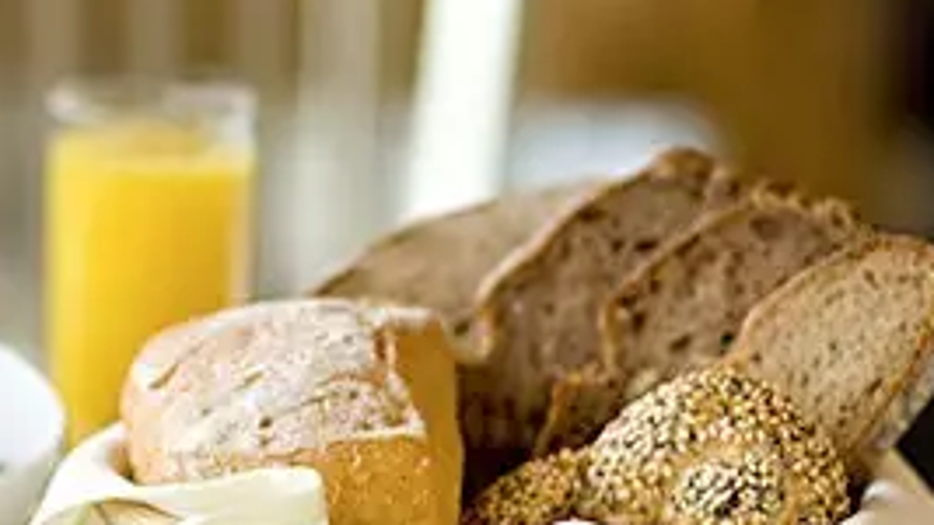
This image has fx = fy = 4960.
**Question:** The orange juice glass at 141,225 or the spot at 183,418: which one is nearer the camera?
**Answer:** The spot at 183,418.

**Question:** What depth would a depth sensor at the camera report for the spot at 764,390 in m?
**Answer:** 1.47 meters.

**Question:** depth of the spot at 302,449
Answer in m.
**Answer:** 1.45 meters.

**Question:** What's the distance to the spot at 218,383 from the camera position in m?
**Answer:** 1.49 meters.

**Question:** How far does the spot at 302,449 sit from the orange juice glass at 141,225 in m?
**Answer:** 0.43 meters.

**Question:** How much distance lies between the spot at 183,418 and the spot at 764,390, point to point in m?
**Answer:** 0.17 meters.

